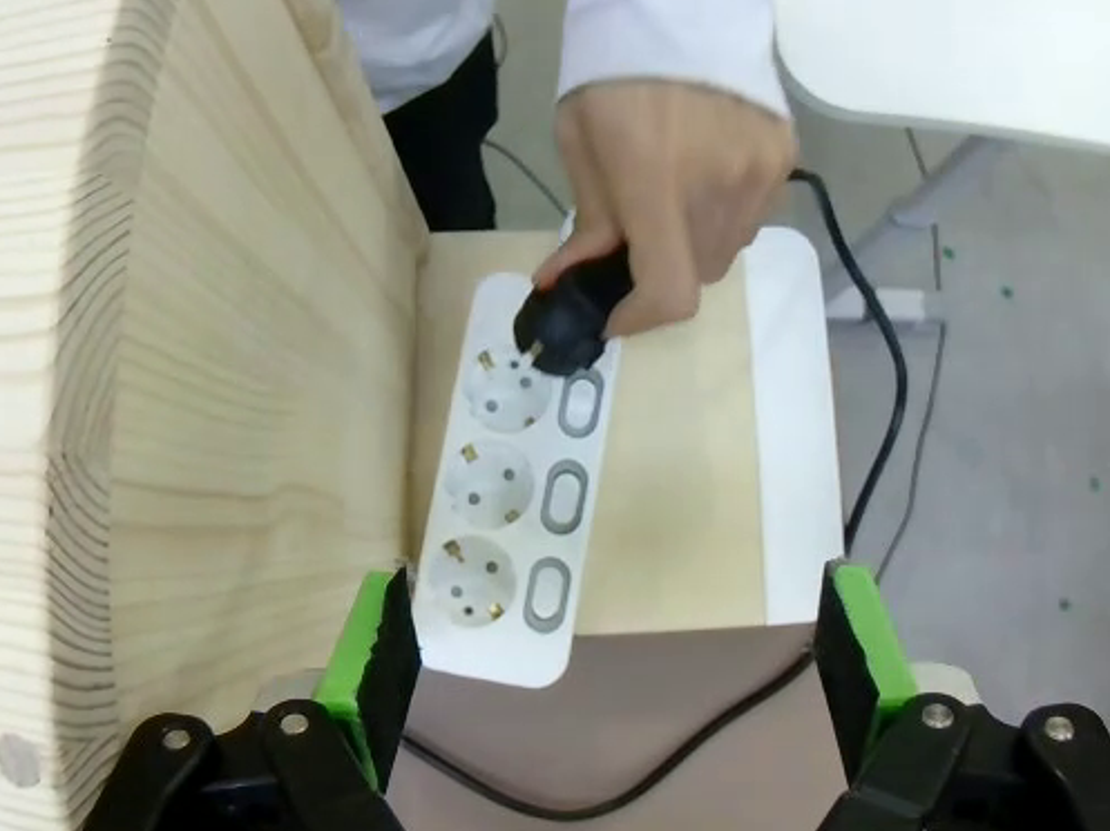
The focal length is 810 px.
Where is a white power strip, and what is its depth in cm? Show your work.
Pixel: (521, 452)
Edges: (440, 467), (596, 494)
Size in the image = √((596 - 440)² + (494 - 467)²) = 158 px
Real size ≈ 6.7 cm
Depth = focal length · real size / size in the image = 810 · 6.7 / 158 = 34.3 cm
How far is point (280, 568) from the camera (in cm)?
18.4
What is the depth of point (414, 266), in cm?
38.7
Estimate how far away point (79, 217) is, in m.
0.092
